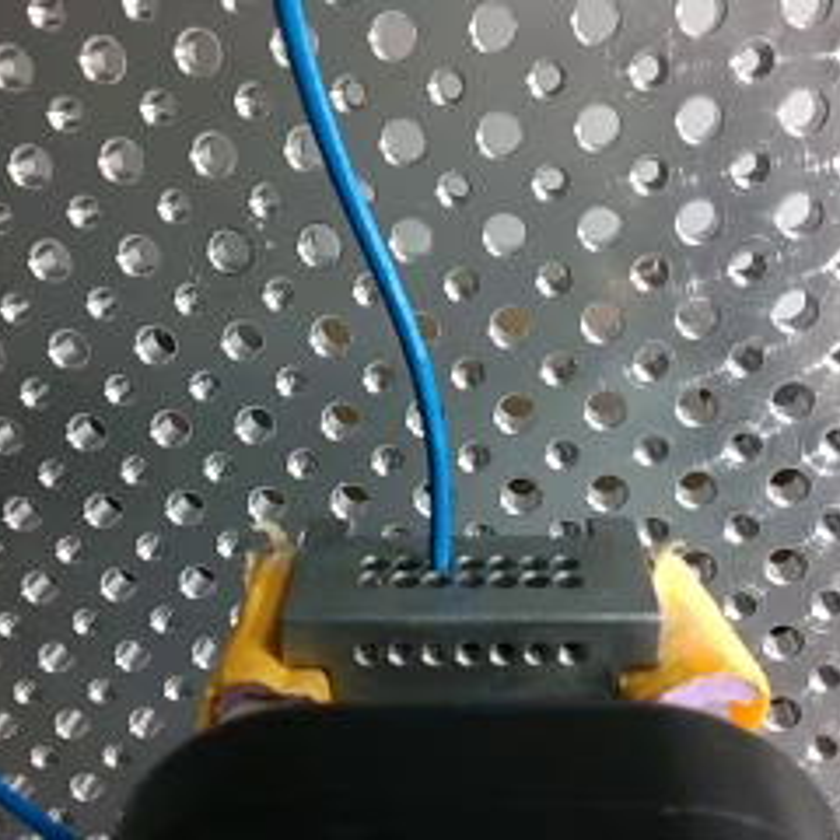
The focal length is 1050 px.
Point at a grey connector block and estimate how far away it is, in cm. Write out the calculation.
Location: (516, 628)
Edge pixels: (284, 613), (655, 609)
Size in pixels = sqrt((655 - 284)^2 + (613 - 609)^2) = 371 px
True size: about 4.1 cm
Distance = focal length * true size / size in pixels = 1050 * 4.1 / 371 = 11.6 cm
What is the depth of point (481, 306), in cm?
22.9
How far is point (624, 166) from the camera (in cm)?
21.6
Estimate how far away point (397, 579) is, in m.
0.121
